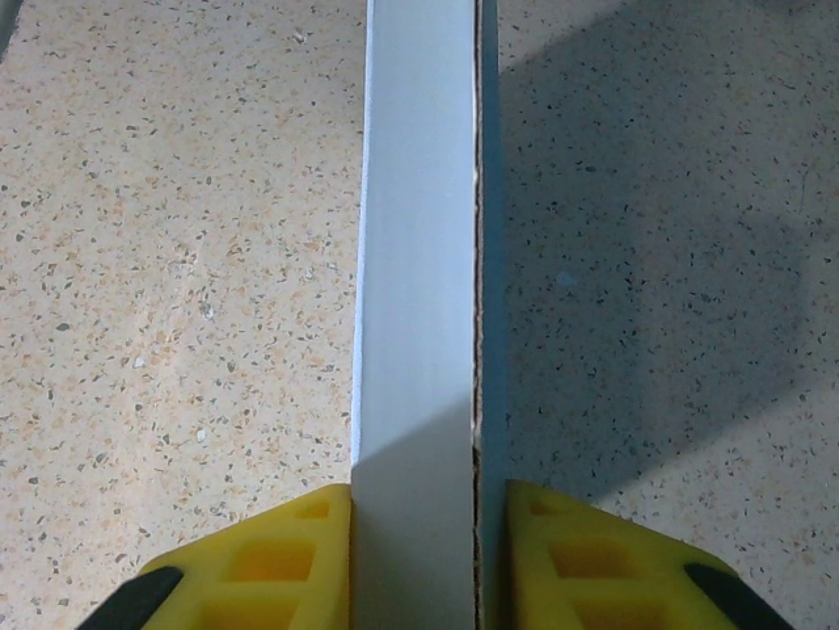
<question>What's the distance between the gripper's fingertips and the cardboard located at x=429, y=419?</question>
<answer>2.2 cm</answer>
